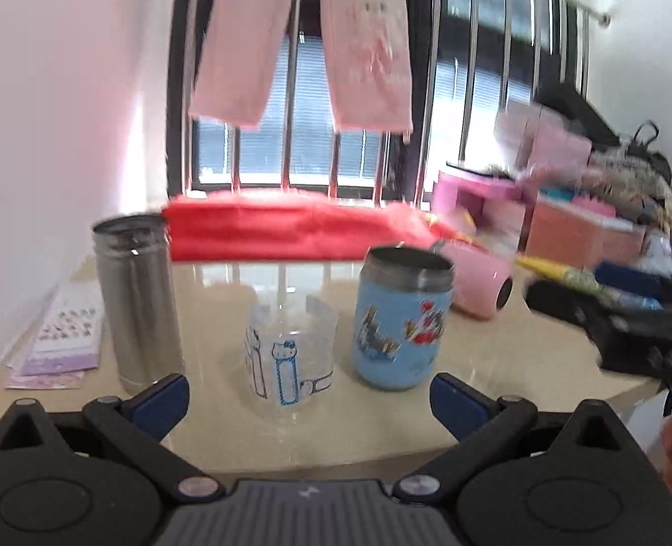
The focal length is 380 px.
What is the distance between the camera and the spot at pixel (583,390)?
Somewhere near 34.0 cm.
